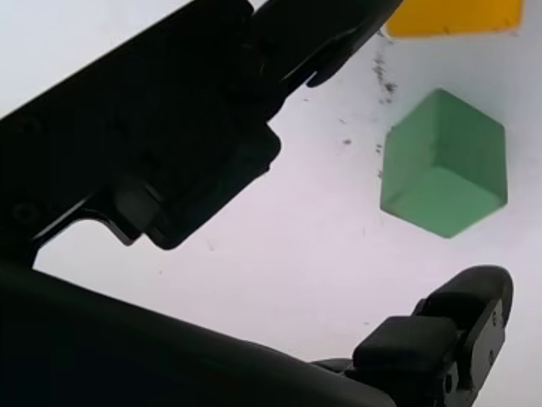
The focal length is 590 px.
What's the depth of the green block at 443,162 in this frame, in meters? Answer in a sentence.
The depth of the green block at 443,162 is 0.259 meters.
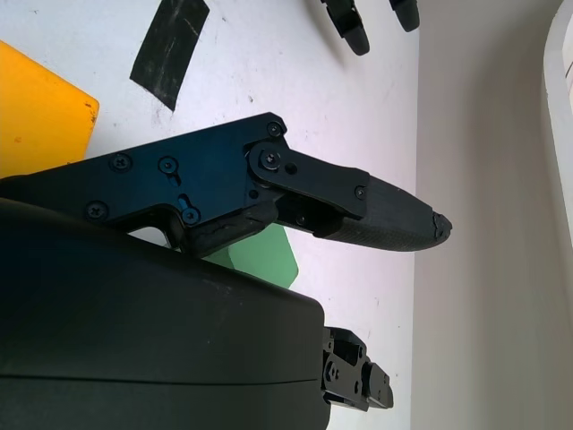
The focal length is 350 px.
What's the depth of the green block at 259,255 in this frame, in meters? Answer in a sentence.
The depth of the green block at 259,255 is 0.176 meters.
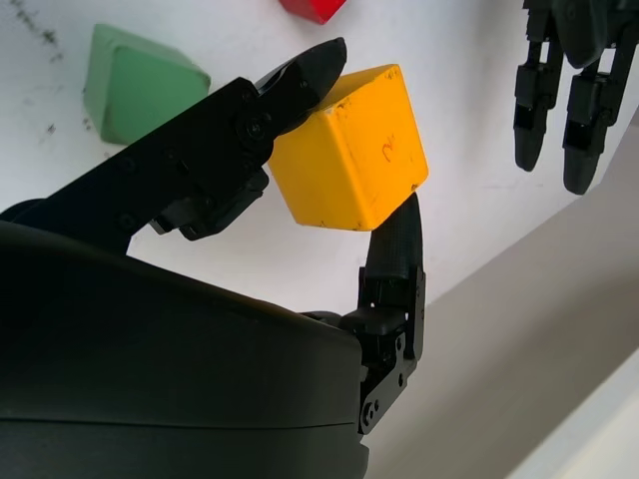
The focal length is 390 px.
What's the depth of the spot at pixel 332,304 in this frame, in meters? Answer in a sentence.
The depth of the spot at pixel 332,304 is 0.523 meters.
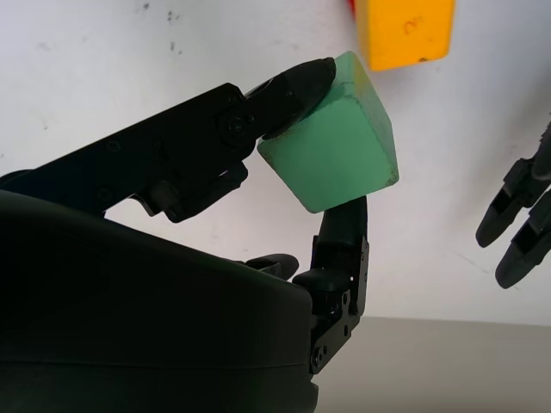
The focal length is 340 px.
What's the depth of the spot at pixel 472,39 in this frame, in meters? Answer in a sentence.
The depth of the spot at pixel 472,39 is 0.286 meters.
